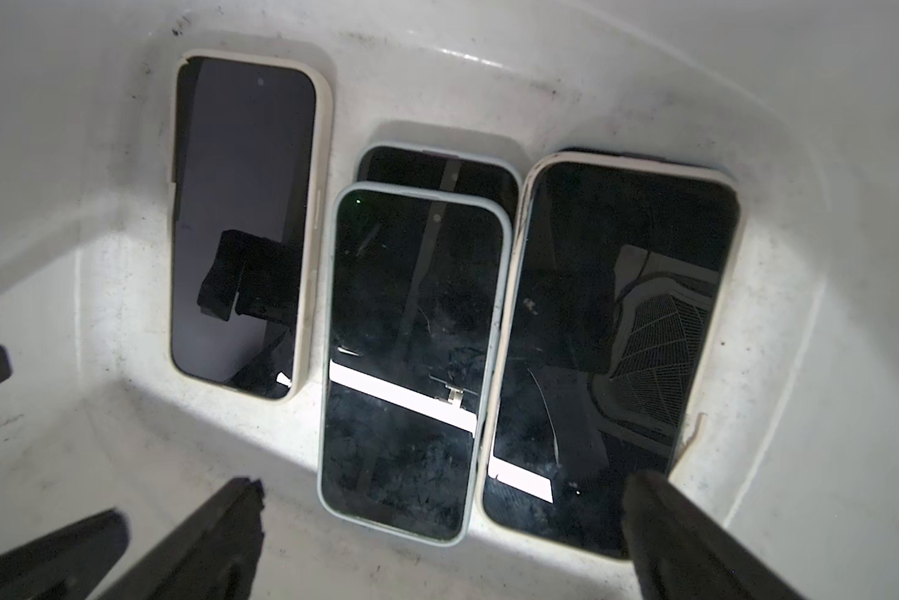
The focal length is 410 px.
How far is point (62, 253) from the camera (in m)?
0.215
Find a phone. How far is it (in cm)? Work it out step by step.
Position in the image: (420, 247)
Endpoints: (382, 528), (427, 190)
Span in the image = √((427 - 382)² + (528 - 190)²) = 341 px
Physical span ≈ 15.0 cm
Depth = focal length × physical span / span in the image = 410 × 15.0 / 341 = 18.0 cm
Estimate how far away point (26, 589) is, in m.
0.099
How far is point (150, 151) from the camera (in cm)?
20.9
